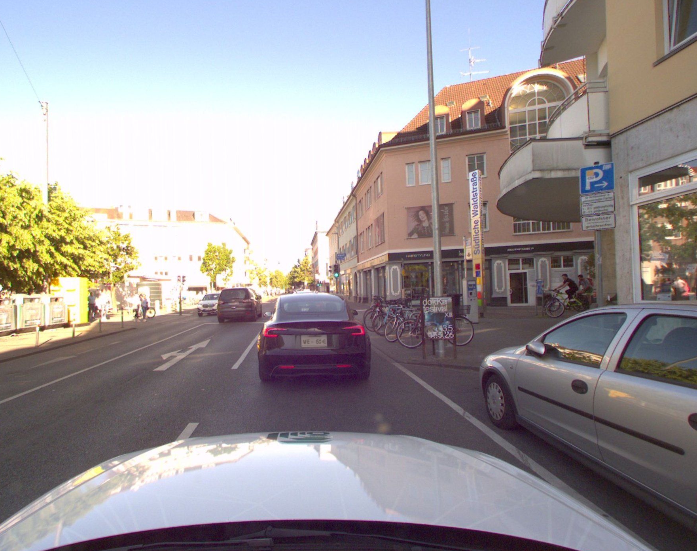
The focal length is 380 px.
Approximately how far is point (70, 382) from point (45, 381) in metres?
0.64

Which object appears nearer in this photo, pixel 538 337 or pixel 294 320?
pixel 538 337

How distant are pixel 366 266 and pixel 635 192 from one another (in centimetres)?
2671

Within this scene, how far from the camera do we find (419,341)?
9652mm

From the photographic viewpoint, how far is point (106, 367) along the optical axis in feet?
24.5

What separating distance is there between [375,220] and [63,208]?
21202mm

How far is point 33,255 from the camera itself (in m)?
14.9

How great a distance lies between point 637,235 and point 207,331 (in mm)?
12942

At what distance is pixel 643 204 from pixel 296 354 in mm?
7513

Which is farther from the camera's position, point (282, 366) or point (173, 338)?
point (173, 338)

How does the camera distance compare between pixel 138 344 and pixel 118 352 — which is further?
pixel 138 344

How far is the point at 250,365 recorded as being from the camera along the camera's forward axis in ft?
24.3

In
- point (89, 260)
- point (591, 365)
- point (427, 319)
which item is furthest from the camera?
point (89, 260)

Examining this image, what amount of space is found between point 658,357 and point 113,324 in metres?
21.7

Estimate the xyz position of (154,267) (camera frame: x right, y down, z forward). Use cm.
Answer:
(-4011, -159, 7375)

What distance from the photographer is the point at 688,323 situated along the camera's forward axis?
8.44 ft

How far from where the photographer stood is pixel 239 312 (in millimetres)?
17170

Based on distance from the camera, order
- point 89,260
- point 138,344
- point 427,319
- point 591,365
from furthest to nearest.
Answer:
1. point 89,260
2. point 138,344
3. point 427,319
4. point 591,365

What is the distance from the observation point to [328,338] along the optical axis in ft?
18.7

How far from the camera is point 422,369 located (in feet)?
23.4

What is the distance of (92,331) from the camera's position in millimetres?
15091

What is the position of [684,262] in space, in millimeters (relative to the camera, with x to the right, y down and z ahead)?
(6495, -229, 8662)

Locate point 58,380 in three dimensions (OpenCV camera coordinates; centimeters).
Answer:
(-536, 191, 631)
